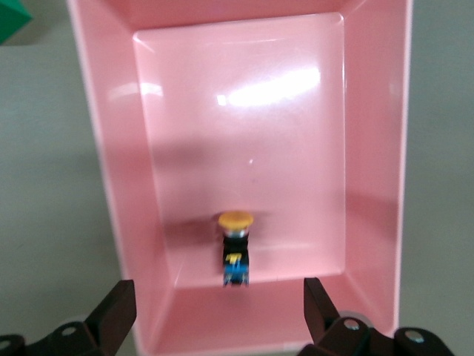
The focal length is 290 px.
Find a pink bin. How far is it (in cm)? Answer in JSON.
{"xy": [259, 107], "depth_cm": 31.1}
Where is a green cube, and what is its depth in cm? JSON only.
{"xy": [13, 15], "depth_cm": 27.1}
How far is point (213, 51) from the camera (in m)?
0.30
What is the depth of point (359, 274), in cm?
31.5
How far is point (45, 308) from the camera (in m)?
0.36
